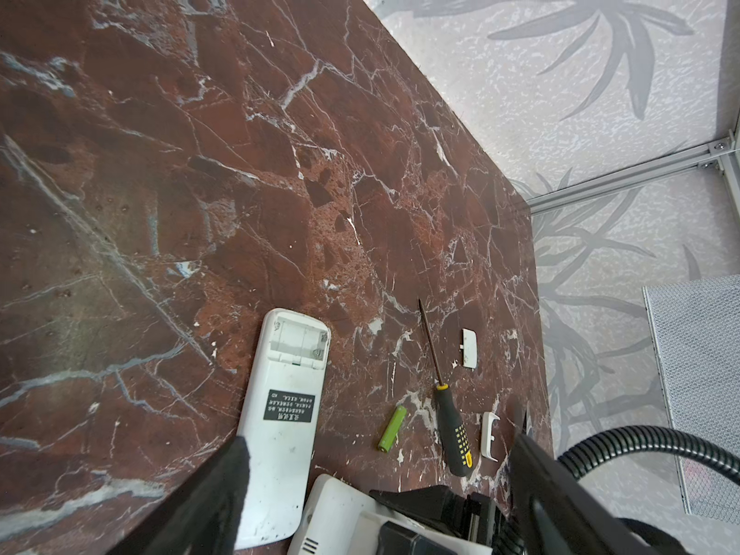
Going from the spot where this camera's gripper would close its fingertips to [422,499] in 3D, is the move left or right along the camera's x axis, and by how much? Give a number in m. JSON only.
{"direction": "right", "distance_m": 0.036}

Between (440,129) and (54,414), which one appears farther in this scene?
(440,129)

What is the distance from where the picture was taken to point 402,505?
229 mm

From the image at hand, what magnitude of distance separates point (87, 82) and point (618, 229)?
35.16 inches

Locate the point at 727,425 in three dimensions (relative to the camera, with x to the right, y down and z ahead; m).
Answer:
(0.599, 0.232, 0.501)

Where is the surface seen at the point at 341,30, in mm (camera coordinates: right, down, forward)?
(-31, -254, 343)

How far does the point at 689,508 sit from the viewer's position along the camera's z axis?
0.464 m

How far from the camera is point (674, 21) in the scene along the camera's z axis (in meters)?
0.417

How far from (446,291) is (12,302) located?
38.5 cm

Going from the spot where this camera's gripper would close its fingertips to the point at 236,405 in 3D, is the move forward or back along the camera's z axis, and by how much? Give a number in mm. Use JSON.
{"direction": "forward", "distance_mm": 112}

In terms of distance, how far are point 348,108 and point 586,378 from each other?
0.719 m

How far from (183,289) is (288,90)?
18.6cm

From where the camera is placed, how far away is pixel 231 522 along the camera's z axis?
0.284 ft

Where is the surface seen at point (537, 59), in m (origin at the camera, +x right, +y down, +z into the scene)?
(0.264, -0.321, 0.480)

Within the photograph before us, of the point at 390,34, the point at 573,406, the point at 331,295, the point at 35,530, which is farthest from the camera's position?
the point at 573,406

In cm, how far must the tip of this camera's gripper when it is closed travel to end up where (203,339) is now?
14.9

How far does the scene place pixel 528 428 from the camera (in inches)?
20.00

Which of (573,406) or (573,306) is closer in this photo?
(573,406)

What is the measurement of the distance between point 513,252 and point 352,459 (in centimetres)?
52.7

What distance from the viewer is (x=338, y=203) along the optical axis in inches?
11.86

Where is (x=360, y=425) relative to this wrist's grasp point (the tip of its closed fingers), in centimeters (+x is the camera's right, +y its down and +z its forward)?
(-1.1, 7.3, 18.4)

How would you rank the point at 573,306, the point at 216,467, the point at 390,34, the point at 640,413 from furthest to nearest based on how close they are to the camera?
1. the point at 573,306
2. the point at 640,413
3. the point at 390,34
4. the point at 216,467

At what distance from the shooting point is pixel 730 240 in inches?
22.26

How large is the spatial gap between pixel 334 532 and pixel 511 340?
45.6 centimetres

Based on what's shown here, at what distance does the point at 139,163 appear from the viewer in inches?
7.41

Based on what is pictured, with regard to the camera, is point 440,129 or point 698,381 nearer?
point 440,129

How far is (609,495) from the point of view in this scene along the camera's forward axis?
0.606 m
